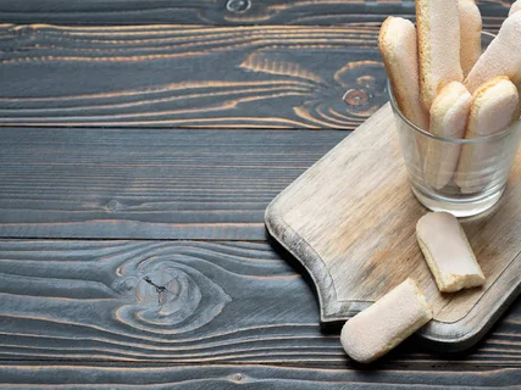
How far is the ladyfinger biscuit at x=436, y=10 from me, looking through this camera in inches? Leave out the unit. 29.7
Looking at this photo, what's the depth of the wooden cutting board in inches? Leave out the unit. 32.2
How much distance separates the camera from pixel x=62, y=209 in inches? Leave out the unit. 34.2
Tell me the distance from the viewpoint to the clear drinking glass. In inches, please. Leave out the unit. 30.9
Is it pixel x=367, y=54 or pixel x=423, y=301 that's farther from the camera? pixel x=367, y=54
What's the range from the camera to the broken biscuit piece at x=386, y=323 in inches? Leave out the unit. 30.6
